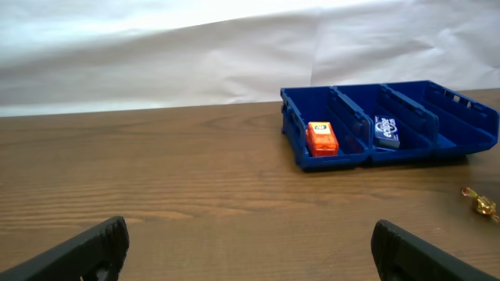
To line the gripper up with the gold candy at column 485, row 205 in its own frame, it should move 283 millimeters right and 133 millimeters down.
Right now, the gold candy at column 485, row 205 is 364 millimeters from the gripper tips.
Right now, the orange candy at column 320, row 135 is 320 millimeters from the gripper tips.
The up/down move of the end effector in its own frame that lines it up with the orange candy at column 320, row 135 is 93 millimeters down.
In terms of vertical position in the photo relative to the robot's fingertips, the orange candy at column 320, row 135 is further up.
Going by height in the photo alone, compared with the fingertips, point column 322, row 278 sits lower.
